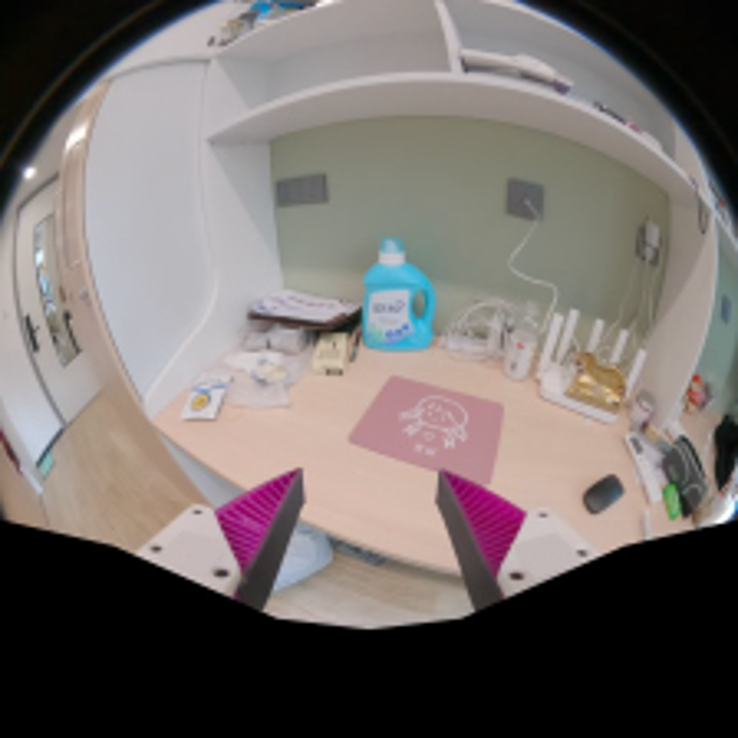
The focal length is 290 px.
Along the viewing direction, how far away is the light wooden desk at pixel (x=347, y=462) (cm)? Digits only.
46.5
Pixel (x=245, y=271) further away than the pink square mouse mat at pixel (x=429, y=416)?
Yes
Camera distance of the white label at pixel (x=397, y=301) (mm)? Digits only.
659
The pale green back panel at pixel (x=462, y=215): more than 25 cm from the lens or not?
Yes
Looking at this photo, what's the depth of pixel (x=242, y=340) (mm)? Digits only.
790
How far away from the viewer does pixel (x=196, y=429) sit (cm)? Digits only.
52.0
